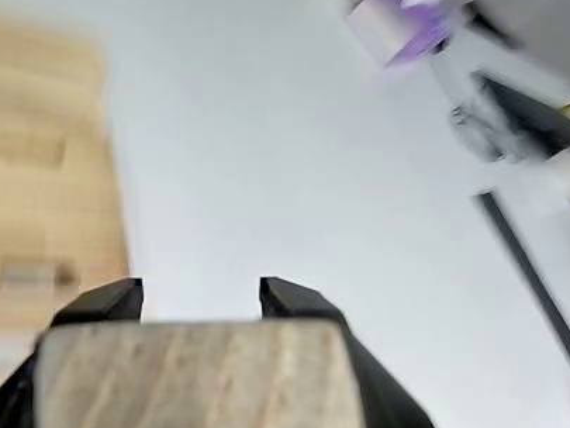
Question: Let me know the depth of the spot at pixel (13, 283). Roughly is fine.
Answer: Approximately 7 inches.

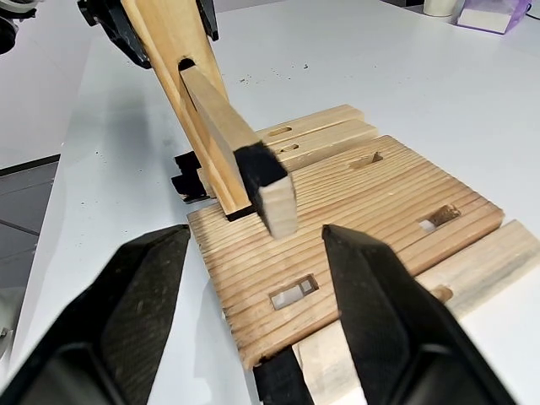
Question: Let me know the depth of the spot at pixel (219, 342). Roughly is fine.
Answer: Approximately 7 inches.

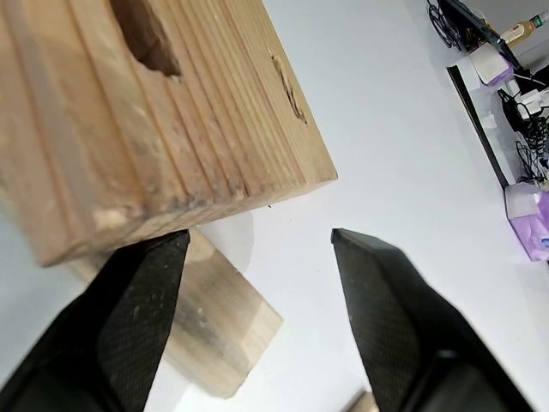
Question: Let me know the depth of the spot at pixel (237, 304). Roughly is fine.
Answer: Approximately 4 inches.

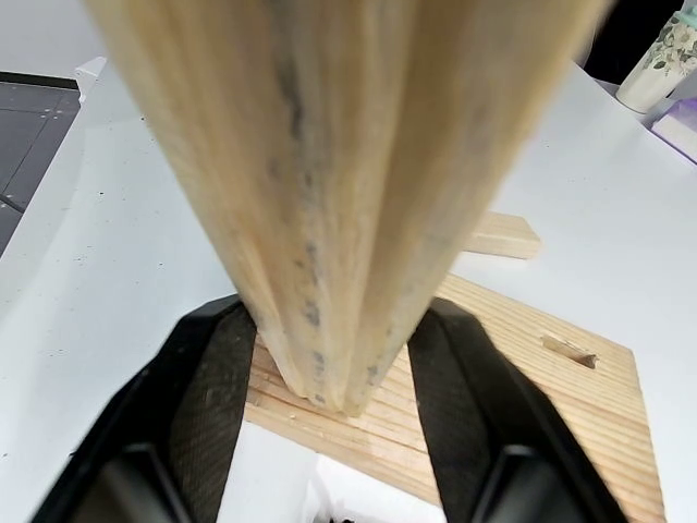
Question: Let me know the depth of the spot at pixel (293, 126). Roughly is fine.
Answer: Approximately 2 inches.

